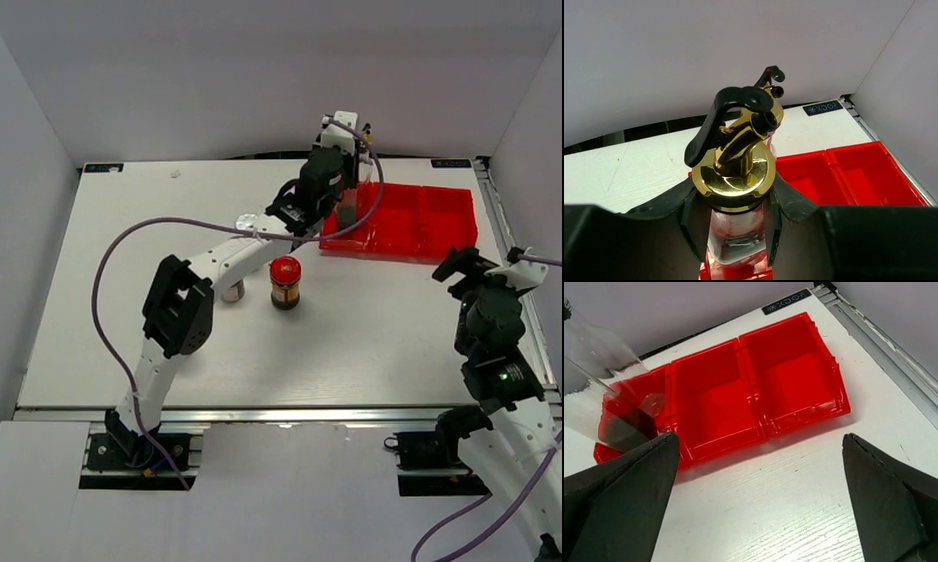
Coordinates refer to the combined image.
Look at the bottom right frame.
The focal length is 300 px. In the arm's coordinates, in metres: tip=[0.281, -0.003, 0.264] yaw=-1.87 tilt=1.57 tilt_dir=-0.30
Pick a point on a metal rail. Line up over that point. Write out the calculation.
Metal rail: at (913, 383)
Going straight down, the gripper lands at: (829, 557)
Gap right in the picture: about 0.155 m
Gap up in the picture: about 0.245 m
Picture right, in the arm's axes = (cos(yaw), sin(yaw)) = (cos(-1.87), sin(-1.87)) = (-0.295, -0.956)
Picture up, in the arm's axes = (-sin(yaw), cos(yaw)) = (0.956, -0.295)
Move = gap right * picture right + gap up * picture up = 0.155 * (-0.295, -0.956) + 0.245 * (0.956, -0.295) = (0.188, -0.220) m
Goal = tip + move = (0.281, -0.003) + (0.188, -0.220) = (0.469, -0.223) m
Distance to move = sqrt(0.188^2 + (-0.220)^2) = 0.289 m
Lined up to begin with (within 0.02 m)? 0.289 >= 0.02, so no
